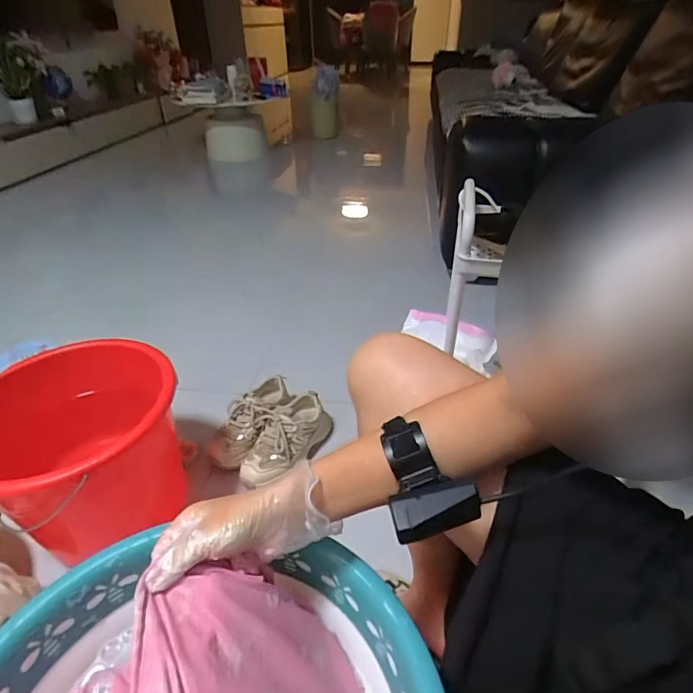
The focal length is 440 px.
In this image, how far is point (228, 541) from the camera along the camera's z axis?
33.3 cm

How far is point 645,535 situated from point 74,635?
0.506 metres

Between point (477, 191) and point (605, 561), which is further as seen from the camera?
point (477, 191)

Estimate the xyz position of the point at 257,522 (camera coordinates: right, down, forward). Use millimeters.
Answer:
(-69, 137, 343)

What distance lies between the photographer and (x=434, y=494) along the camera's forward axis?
1.116 feet

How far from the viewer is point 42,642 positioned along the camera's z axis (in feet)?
1.216

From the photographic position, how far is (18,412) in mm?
775

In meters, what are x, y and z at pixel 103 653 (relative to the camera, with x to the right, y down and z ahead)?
(-0.226, 0.286, 0.410)

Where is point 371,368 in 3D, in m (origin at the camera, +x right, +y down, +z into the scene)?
(0.026, 0.023, 0.456)

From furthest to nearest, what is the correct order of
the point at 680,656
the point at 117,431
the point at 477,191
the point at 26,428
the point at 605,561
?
1. the point at 117,431
2. the point at 26,428
3. the point at 477,191
4. the point at 605,561
5. the point at 680,656

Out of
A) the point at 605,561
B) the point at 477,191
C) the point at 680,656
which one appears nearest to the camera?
the point at 680,656

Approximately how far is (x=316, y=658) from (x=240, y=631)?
0.085m

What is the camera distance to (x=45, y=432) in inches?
31.96

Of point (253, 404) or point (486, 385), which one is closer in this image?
point (486, 385)

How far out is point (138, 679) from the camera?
0.283 metres

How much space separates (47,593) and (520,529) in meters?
0.413

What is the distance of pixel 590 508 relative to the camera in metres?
0.395

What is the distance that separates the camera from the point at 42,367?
2.559ft

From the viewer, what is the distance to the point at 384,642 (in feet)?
1.209

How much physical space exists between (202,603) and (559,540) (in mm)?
299

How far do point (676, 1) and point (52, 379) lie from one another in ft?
8.356

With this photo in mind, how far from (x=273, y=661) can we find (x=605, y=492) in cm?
31.9

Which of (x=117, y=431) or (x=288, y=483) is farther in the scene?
(x=117, y=431)
